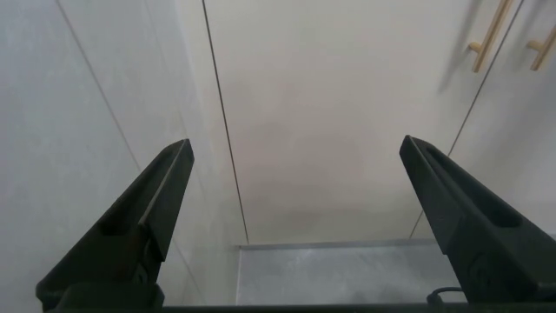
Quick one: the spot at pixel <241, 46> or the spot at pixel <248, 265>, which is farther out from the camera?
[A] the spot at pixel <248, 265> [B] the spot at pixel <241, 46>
A

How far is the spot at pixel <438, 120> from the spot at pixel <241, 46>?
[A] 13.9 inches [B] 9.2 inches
A

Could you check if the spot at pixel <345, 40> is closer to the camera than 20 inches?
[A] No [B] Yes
B

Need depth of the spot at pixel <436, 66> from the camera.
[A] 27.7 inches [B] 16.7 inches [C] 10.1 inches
B

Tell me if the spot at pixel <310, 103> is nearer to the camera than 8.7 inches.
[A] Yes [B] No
B

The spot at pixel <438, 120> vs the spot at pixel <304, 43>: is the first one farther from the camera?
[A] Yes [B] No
A

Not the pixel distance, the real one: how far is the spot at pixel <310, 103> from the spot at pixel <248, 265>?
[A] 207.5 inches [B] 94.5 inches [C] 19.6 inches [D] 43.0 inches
C

